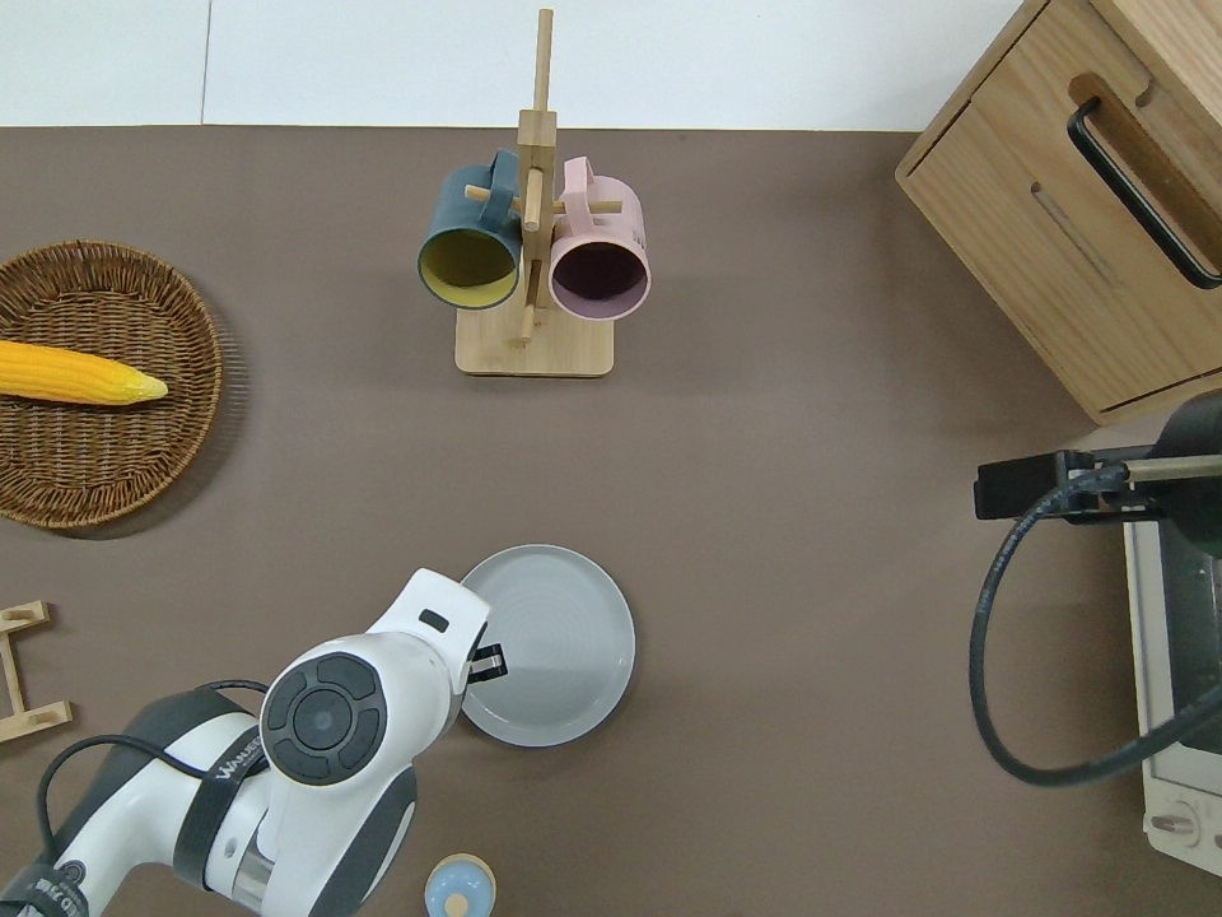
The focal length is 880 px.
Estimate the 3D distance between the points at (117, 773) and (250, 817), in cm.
8.1
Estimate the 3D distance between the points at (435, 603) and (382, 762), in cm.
16.1
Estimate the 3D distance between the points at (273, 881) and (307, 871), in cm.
2.1
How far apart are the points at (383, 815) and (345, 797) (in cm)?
4.1
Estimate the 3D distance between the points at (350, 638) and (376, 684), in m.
0.047
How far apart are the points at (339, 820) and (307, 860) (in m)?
0.028
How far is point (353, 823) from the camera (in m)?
0.503
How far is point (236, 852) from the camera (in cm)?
50.2
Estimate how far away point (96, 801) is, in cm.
49.6
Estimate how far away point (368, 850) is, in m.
0.510
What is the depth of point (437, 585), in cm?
64.3
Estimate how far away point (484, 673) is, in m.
0.748
